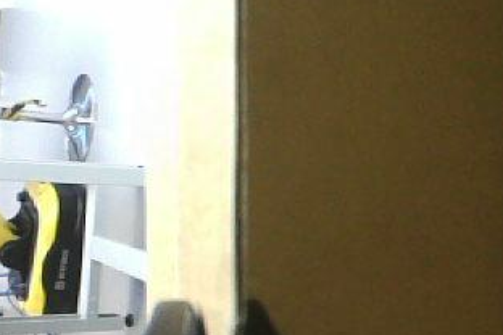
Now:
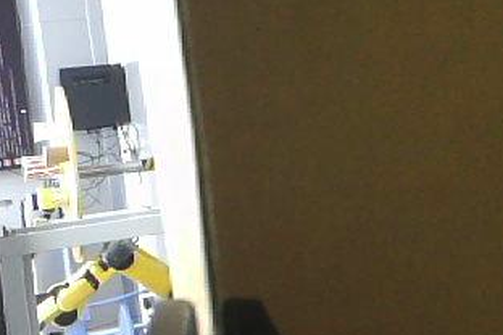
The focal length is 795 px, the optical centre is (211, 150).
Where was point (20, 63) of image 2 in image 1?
out of view
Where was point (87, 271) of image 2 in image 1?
out of view
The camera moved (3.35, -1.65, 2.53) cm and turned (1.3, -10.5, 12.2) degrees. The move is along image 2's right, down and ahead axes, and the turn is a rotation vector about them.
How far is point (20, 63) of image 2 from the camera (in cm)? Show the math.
Match in image 1: out of view, so can't triangulate
Depth by eye ~ 565.7 cm
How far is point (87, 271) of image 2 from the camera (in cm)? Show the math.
Match in image 1: out of view, so can't triangulate
Depth by eye ~ 353.7 cm
